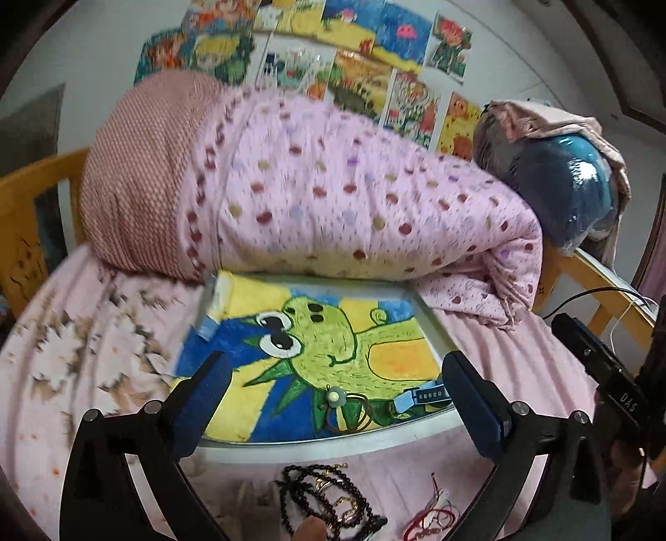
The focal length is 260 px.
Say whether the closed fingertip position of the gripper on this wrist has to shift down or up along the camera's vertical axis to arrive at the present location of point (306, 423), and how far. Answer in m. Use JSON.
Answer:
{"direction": "down", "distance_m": 0.114}

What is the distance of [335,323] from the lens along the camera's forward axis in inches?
14.79

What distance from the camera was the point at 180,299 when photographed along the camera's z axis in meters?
0.339

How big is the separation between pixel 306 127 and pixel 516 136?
1.757 ft

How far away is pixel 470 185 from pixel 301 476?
1.557 ft

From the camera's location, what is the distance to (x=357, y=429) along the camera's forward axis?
24.3 centimetres

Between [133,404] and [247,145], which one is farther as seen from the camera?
[247,145]

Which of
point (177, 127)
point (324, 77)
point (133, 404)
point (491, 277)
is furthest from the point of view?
point (324, 77)

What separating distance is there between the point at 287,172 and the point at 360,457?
0.362 m

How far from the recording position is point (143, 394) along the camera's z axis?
0.197m

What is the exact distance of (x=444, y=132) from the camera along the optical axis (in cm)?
101.3

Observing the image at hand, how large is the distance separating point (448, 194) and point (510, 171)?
0.369m

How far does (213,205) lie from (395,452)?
1.185ft

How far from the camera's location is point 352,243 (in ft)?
1.101

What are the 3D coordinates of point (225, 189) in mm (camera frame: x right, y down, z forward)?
(-141, -119, 296)

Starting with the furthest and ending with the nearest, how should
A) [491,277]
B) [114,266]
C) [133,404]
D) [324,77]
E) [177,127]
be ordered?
[324,77] > [491,277] > [114,266] > [177,127] > [133,404]

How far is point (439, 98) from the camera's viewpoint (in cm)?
90.3

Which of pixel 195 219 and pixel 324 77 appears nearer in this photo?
pixel 195 219

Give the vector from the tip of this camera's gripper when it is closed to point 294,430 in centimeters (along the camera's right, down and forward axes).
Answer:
(-4.0, 11.8, 9.6)

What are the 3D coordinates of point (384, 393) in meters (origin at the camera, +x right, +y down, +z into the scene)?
(0.062, 0.139, 0.291)

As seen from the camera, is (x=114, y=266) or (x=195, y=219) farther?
(x=114, y=266)

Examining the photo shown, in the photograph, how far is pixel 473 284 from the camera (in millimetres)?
461

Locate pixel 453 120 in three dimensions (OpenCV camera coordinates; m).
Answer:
(0.592, -0.791, 0.983)

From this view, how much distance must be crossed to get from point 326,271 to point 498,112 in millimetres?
685

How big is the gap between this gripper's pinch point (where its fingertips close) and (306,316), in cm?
24.9

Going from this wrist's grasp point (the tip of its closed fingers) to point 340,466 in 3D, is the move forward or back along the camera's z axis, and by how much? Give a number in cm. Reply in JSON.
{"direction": "forward", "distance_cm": 7.3}

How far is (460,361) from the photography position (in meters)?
0.092
